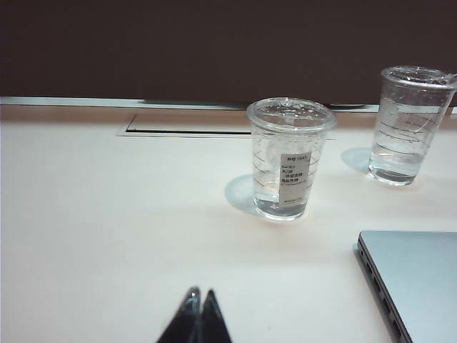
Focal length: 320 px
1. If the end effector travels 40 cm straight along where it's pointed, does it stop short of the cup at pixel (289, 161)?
no
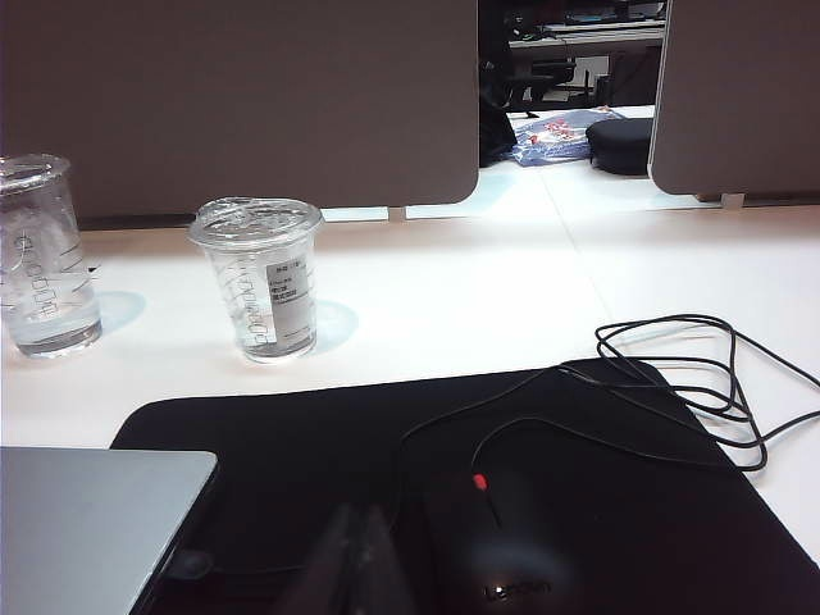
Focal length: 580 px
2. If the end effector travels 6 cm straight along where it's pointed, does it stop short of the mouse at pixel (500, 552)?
yes
